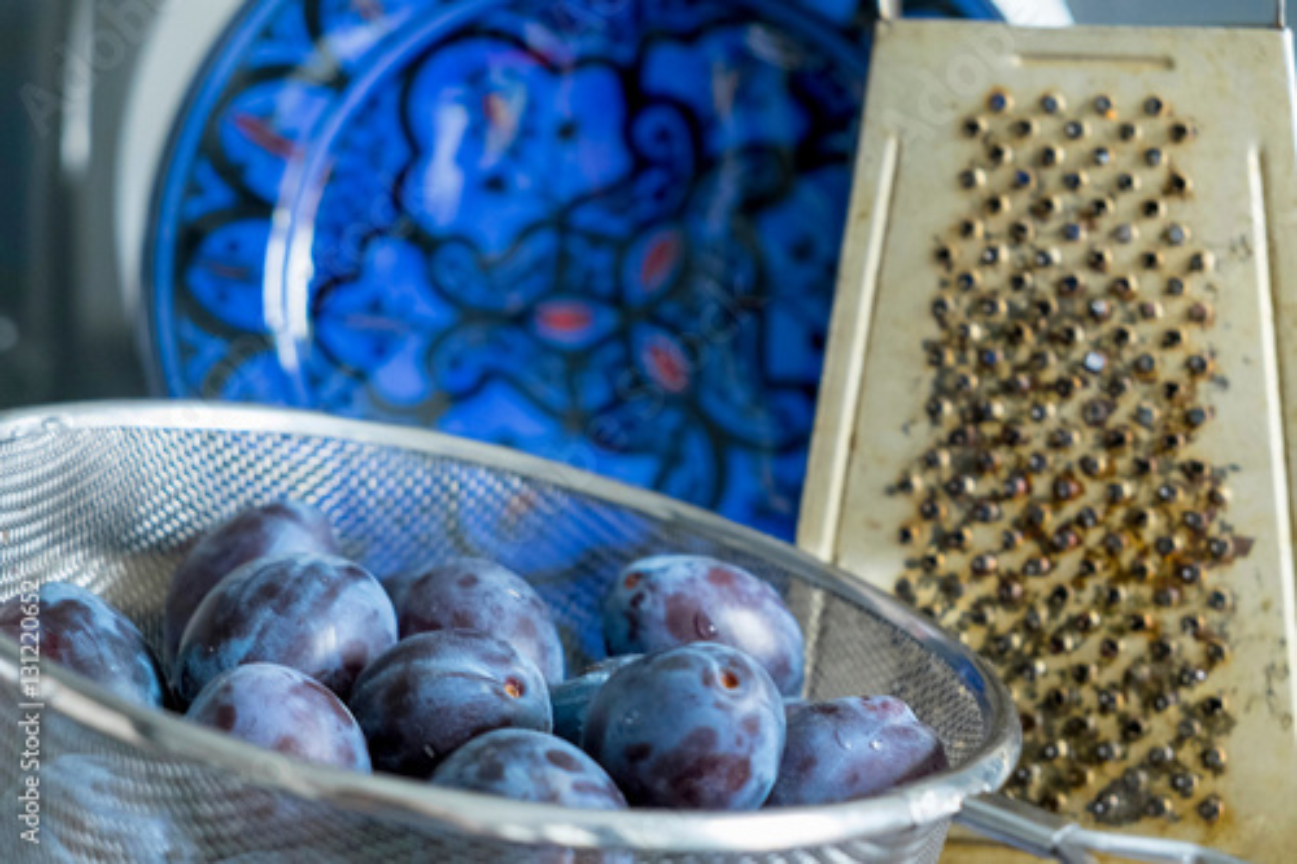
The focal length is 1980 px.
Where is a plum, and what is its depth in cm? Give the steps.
Location: (289, 624)
Edge pixels: (180, 644), (390, 605)
Apparent span = √((390 − 180)² + (644 − 605)²) = 214 px
Actual span ≈ 4.1 cm
Depth = focal length × actual span ÷ apparent span = 1980 × 4.1 ÷ 214 = 37.9 cm
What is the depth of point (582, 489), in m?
0.478
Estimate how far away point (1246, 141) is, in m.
0.482
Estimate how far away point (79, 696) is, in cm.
31.0
